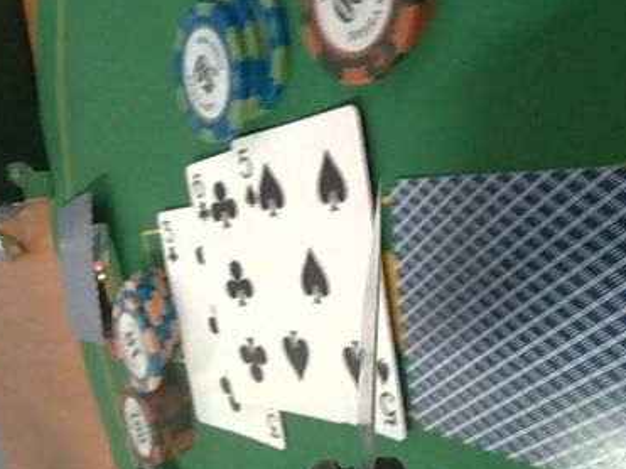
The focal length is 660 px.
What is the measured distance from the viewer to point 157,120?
252mm

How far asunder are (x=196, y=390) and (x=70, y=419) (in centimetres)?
23.1

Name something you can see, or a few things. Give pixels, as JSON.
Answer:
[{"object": "single card", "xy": [370, 397]}]

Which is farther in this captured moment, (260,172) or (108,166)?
(108,166)

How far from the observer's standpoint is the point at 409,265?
0.507 ft

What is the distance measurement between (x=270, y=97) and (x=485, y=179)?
74 millimetres

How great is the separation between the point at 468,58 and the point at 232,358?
0.467 feet

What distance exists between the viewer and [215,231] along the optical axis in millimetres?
226

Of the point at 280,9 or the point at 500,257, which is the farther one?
the point at 280,9

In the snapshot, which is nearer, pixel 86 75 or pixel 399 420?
pixel 399 420

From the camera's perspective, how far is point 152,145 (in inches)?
10.18

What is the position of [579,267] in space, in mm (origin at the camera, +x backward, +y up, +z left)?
(-118, -6, -49)

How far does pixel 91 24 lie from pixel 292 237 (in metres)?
0.158

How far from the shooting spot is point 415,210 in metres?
0.150

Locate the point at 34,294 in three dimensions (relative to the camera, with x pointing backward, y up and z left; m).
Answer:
(-0.470, -0.042, 0.193)

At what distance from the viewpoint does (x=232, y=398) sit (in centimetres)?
24.3

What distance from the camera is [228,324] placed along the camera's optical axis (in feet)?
0.756

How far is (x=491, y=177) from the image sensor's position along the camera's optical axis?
0.131 meters
